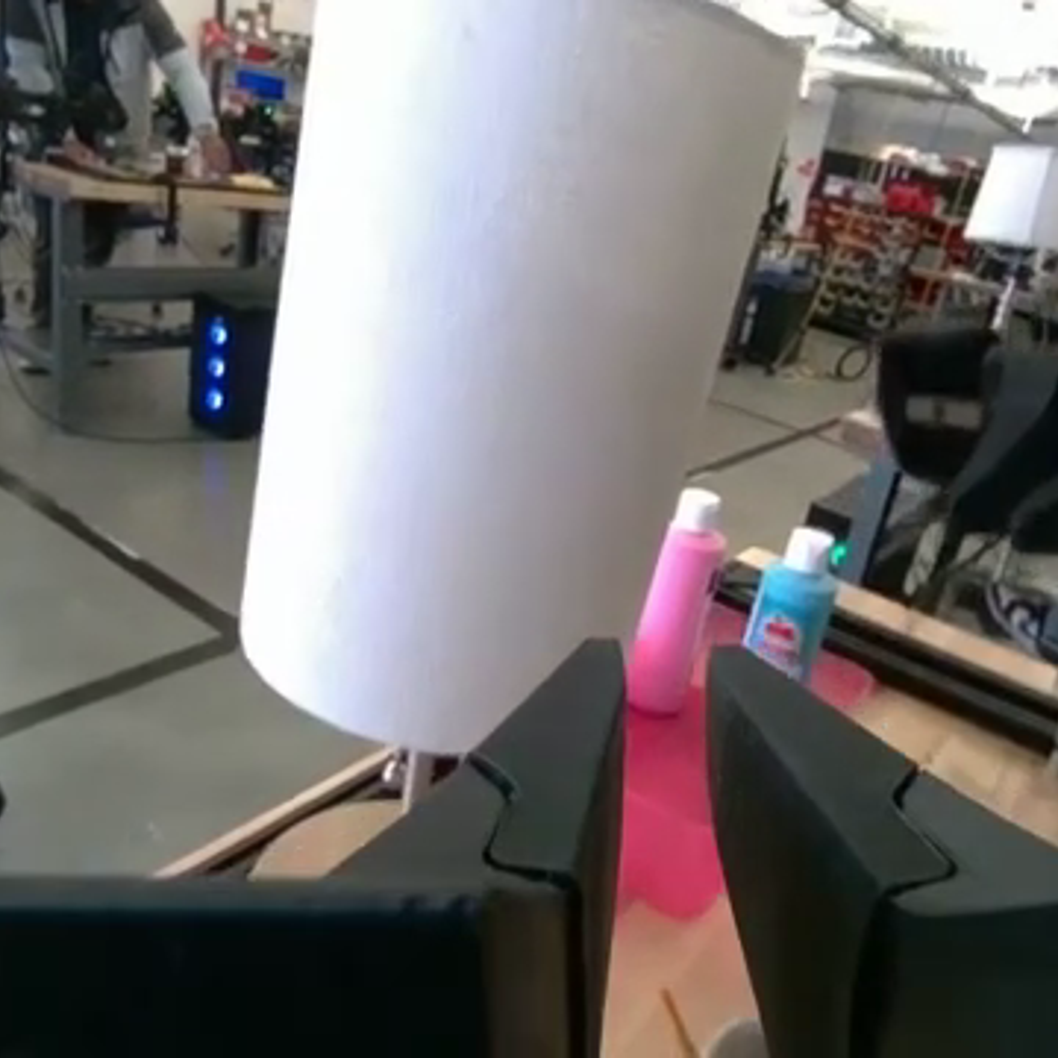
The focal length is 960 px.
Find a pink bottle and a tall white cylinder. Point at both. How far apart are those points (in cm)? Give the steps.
Pink bottle: at (671, 633), depth: about 68.0 cm
Tall white cylinder: at (533, 171), depth: about 25.9 cm
Offset across the image: about 18.5 cm
Depth offset = 68.0 - 25.9 = 42.1 cm
Total distance = sqrt(offset across the image^2 + depth offset^2) = sqrt(18.5^2 + 42.1^2) = 46.0 cm
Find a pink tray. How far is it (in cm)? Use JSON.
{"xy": [671, 856], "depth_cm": 51.7}
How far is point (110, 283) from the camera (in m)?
3.483
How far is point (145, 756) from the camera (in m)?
1.935
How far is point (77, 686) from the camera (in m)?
2.119
